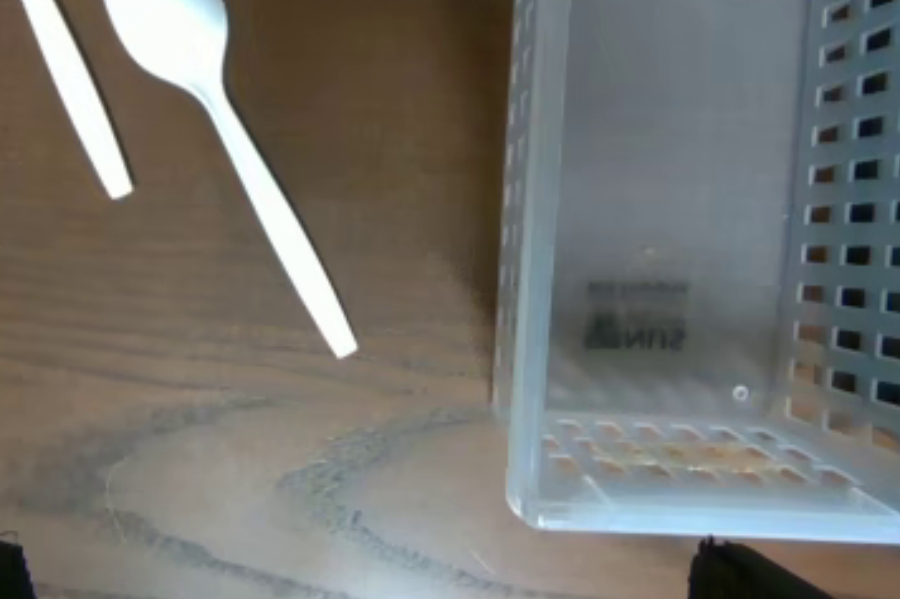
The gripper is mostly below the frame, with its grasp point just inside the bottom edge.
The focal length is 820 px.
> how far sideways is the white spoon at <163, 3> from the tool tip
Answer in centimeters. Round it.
For the white spoon at <163, 3>: 6 cm to the left.
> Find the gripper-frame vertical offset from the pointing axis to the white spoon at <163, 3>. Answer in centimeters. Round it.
The gripper's vertical error to the white spoon at <163, 3>, expressed in its own frame, is 4 cm up.
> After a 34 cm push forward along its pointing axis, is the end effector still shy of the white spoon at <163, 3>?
No
